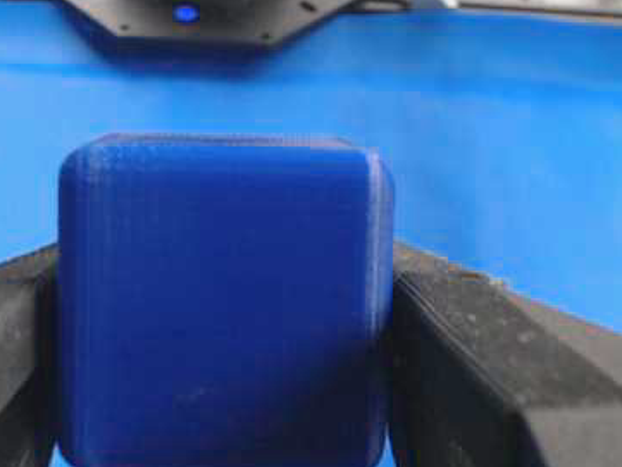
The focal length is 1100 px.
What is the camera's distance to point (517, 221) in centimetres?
56.7

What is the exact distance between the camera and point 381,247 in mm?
136

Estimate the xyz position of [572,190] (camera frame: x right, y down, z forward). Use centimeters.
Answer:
(13.6, -2.3, 58.8)

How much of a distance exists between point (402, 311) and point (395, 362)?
11 mm

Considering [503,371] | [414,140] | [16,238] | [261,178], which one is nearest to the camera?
[503,371]

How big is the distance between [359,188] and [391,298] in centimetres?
1.7

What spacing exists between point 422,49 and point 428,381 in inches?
20.63

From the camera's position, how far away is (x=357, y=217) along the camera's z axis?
0.134 meters

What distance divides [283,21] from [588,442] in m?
0.542

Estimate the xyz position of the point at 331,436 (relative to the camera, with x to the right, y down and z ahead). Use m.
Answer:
(0.003, 0.025, 0.137)

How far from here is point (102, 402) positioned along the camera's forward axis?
0.134 metres

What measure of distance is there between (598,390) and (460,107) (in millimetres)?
532

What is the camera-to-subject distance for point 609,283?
21.45 inches

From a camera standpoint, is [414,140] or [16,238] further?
[414,140]

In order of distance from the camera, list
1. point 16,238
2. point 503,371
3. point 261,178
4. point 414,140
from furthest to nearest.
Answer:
point 414,140
point 16,238
point 261,178
point 503,371

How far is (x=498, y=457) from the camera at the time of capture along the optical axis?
104mm

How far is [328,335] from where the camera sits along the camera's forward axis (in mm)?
135

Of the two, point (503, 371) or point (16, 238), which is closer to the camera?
point (503, 371)

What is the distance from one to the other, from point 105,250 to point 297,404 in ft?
0.099

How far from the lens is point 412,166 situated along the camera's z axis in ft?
1.920

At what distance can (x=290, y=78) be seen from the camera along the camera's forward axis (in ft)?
2.025

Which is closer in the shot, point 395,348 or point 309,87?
point 395,348

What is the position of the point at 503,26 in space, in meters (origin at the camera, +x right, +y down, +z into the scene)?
(0.110, -0.119, 0.640)
